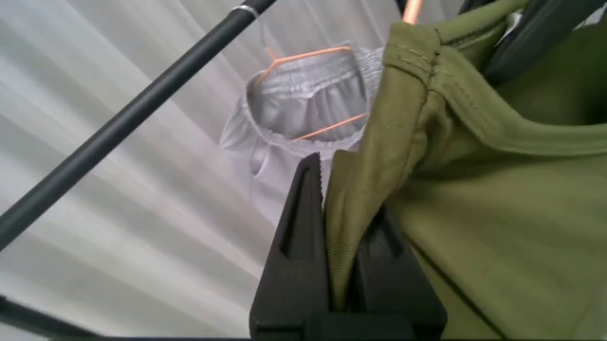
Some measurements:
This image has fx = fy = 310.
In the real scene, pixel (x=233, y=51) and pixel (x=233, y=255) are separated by 76.3 cm, point to point.
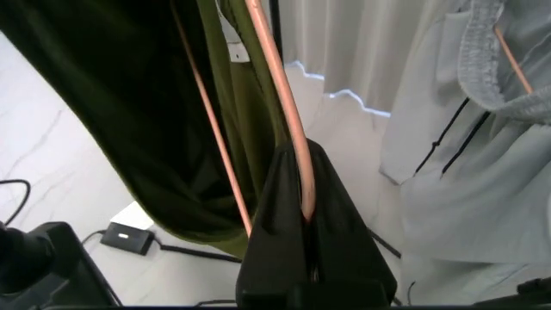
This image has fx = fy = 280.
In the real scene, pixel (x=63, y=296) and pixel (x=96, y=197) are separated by 105.1 cm, point to point.
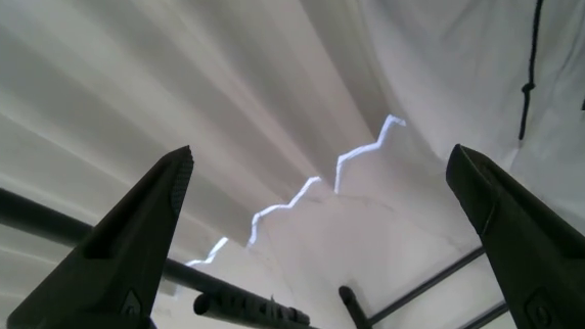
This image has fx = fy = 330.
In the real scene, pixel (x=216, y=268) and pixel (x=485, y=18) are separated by 130.1 cm, point to point.
